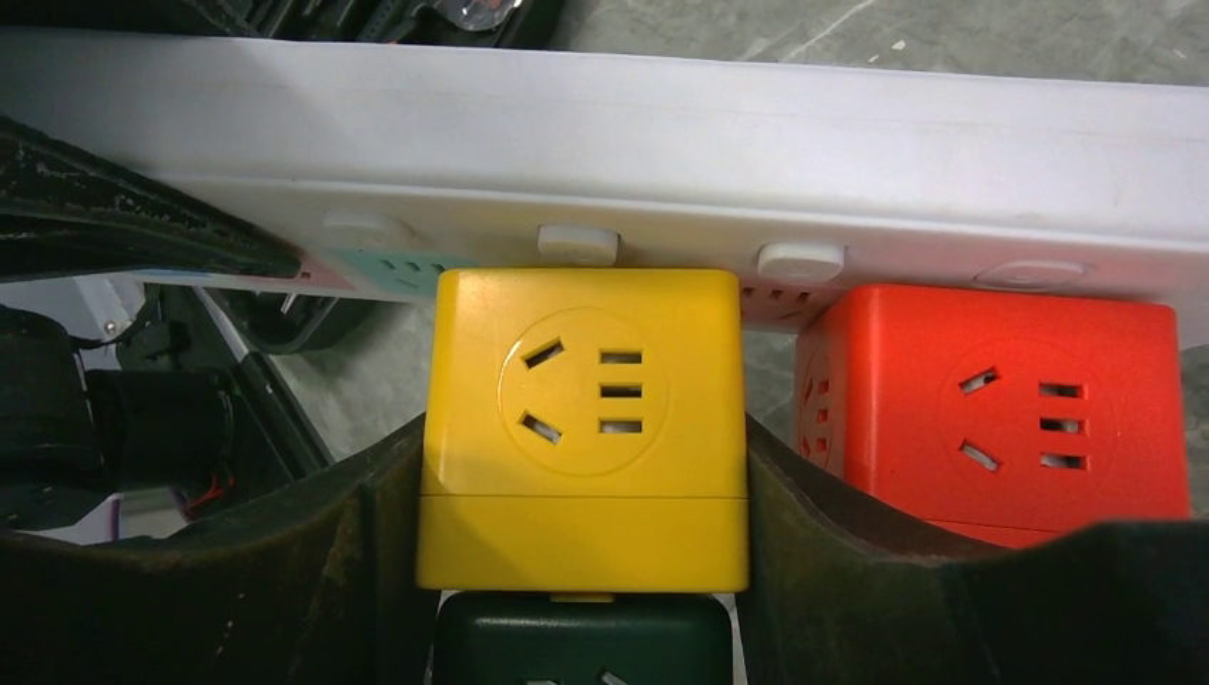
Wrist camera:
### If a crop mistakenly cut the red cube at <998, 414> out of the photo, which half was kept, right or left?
left

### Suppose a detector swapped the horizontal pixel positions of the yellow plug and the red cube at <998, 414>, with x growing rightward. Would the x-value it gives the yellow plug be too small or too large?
too large

